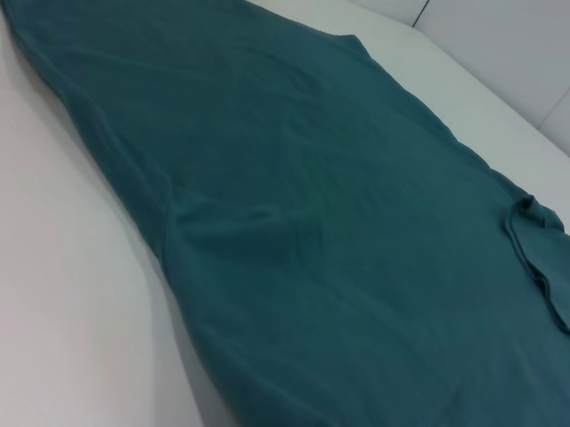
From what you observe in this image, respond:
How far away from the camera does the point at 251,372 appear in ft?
0.81

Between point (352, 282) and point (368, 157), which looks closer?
point (352, 282)

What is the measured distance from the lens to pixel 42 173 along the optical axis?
11.84 inches

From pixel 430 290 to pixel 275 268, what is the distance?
12.7 centimetres

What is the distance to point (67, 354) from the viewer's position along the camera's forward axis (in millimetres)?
224

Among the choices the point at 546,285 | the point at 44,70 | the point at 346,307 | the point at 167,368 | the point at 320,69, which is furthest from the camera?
the point at 320,69

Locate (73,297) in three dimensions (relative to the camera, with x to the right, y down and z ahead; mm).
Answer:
(-93, 36, 247)

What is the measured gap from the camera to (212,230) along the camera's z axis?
12.55 inches

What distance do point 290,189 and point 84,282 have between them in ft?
0.61

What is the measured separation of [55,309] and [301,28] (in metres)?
0.62

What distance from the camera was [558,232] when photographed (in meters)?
0.56

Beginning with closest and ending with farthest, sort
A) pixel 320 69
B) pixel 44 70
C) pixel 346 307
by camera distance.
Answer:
pixel 346 307
pixel 44 70
pixel 320 69

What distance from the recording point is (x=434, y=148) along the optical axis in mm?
628

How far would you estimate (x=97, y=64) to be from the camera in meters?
0.42

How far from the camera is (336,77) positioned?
0.66 m

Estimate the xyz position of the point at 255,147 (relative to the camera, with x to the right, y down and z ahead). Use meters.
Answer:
(-0.019, -0.056, 0.433)

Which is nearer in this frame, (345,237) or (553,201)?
(345,237)

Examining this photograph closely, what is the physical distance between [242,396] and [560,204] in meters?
0.60

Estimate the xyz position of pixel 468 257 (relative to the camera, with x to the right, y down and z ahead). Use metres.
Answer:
(0.156, 0.033, 0.450)

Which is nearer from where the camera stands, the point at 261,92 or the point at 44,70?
the point at 44,70

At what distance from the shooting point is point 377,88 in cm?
70.9

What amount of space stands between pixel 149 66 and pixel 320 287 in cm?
25.3

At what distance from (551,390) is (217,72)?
37.9cm
